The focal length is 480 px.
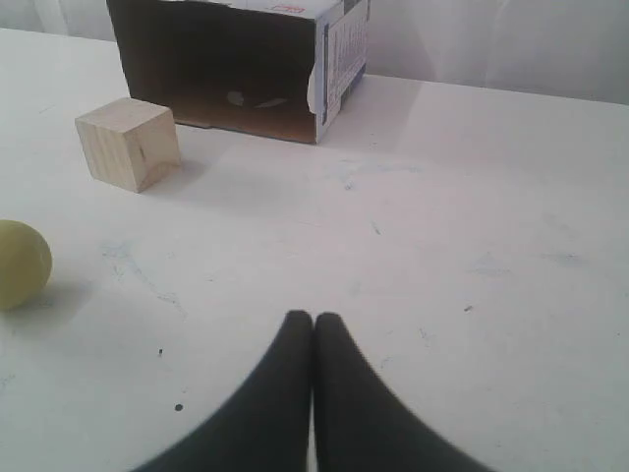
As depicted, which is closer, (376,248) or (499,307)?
(499,307)

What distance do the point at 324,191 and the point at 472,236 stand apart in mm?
142

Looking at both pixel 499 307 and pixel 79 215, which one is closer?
pixel 499 307

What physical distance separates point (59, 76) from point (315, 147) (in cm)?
40.8

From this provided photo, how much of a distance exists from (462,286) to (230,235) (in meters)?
0.191

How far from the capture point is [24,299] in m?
0.329

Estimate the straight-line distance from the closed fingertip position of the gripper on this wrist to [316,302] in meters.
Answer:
0.232

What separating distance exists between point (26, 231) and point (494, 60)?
0.648 metres

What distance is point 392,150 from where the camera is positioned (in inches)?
21.06

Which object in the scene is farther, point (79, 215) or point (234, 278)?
point (79, 215)

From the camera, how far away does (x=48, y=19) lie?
36.01 inches

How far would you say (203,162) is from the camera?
1.661ft

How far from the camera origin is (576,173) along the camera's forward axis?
502 millimetres

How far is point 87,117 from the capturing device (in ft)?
1.434

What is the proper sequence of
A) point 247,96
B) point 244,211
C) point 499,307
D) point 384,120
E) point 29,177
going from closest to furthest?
point 499,307 → point 244,211 → point 29,177 → point 247,96 → point 384,120

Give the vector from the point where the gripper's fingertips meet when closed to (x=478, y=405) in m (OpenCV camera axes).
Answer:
(0.098, 0.080, 0.168)

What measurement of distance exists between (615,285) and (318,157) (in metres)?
0.292

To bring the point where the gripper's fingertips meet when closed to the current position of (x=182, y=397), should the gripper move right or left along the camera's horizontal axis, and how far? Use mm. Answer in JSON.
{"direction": "left", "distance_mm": 77}

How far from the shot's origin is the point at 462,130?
57.7 cm

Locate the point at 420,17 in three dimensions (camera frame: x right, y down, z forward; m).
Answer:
(0.156, -0.290, 0.713)

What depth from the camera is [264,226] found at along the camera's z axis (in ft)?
1.381

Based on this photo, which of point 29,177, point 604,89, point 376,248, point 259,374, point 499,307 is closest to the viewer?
point 259,374

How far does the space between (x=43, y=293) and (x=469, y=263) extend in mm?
321

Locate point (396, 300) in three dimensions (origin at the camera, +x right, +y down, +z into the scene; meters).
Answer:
(0.061, 0.062, 0.354)

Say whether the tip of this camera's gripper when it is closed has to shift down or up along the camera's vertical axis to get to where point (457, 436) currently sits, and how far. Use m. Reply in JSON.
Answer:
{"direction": "down", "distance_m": 0.091}

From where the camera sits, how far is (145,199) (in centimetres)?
45.0

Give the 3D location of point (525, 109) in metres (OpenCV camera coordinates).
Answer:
(0.271, -0.136, 0.626)
